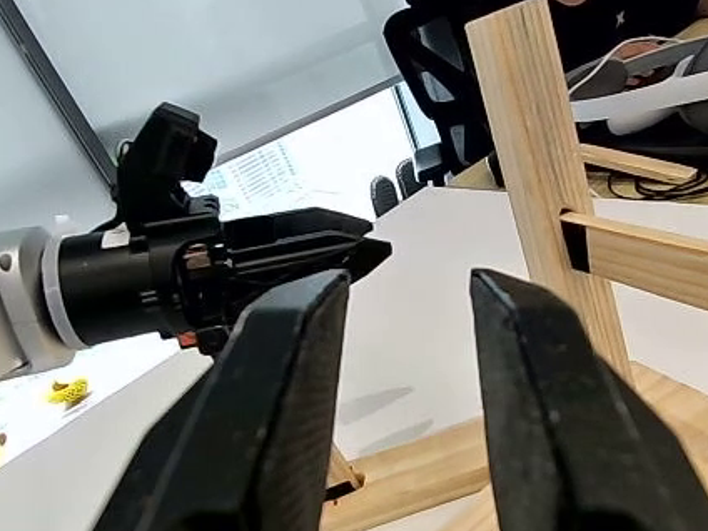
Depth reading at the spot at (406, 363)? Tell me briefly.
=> I'd estimate 0.405 m.
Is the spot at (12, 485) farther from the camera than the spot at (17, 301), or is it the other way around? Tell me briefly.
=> The spot at (12, 485), by depth.
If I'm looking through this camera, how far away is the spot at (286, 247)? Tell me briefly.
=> Roughly 0.244 m.
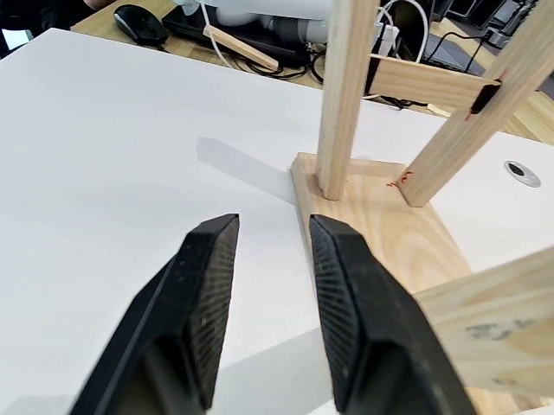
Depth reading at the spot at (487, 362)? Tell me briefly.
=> I'd estimate 0.111 m.
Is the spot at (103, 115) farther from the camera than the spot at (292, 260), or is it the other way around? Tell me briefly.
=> The spot at (103, 115), by depth.
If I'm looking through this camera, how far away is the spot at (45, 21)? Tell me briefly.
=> Roughly 0.816 m.
